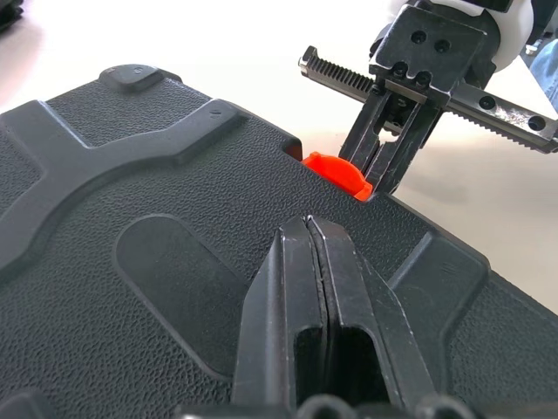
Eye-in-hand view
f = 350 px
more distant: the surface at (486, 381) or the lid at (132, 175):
the lid at (132, 175)
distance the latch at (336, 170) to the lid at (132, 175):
7.5 centimetres
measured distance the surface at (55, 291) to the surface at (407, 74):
14.0 centimetres
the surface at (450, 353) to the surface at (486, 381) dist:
1.1 centimetres
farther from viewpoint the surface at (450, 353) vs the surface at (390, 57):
the surface at (390, 57)
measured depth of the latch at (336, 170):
13.2 centimetres
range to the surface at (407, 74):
13.2 centimetres
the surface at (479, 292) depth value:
10.6 centimetres
